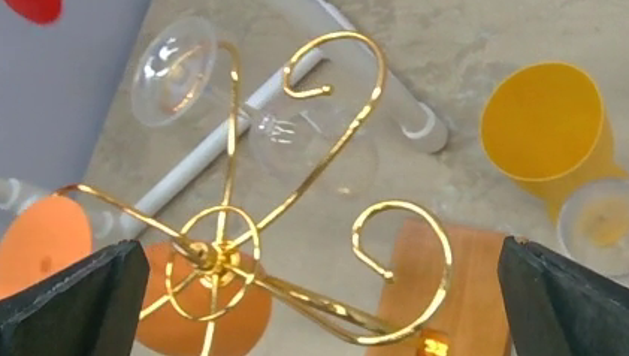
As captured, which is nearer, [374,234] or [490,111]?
[490,111]

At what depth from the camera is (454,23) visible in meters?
0.682

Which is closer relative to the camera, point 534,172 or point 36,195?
point 534,172

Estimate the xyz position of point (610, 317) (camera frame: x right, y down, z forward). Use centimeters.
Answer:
(4.1, 1.9, 9.1)

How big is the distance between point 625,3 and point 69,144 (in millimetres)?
735

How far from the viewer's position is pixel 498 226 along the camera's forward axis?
1.909 ft

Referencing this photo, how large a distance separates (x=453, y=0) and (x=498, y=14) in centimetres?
5.8

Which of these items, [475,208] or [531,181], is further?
[475,208]

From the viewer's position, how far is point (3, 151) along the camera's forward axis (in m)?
0.852

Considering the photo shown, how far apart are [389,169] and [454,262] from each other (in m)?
0.131

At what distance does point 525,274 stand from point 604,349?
36mm

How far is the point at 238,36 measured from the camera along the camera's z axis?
857 mm

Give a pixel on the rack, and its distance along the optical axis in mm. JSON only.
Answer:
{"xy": [221, 256], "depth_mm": 319}

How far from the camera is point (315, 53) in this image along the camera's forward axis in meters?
0.739

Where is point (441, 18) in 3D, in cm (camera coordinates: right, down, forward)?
(13.9, -17.4, 69.2)

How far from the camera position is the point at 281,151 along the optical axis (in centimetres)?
70.9

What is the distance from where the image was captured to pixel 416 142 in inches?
24.26

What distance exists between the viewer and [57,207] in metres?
0.358
